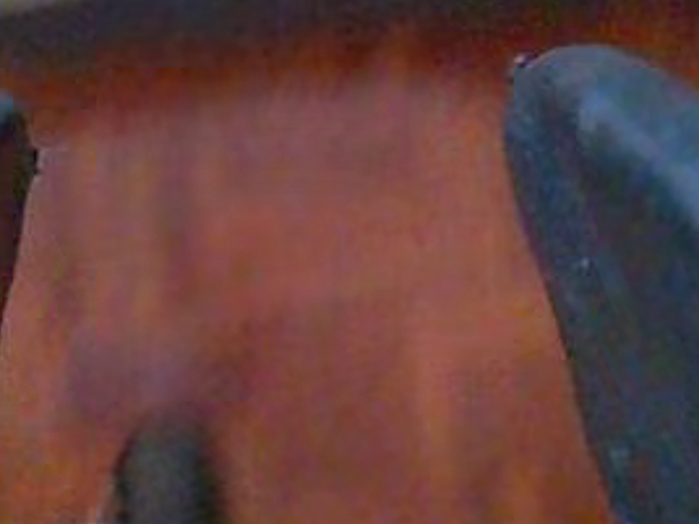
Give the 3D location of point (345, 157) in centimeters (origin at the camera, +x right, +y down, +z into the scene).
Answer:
(-0.3, -6.9, 68.4)

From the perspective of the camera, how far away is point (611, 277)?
8.2 cm

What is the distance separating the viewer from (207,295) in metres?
0.687

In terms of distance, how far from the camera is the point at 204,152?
67.5 centimetres

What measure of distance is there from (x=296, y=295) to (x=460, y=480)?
16.6 cm

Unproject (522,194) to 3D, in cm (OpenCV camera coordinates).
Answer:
(1.6, -0.6, 9.9)

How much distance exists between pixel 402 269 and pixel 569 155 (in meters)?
0.612

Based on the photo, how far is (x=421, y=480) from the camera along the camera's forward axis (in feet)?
2.348

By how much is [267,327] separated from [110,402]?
115 millimetres

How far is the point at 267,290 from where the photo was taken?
69.1cm

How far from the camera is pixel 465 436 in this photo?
0.715 meters

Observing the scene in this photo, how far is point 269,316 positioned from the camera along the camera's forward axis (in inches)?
27.30

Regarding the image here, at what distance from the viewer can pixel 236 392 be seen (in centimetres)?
69.6

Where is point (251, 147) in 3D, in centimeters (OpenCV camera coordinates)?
(-6.3, -7.5, 67.4)

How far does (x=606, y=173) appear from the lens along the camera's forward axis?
80 mm
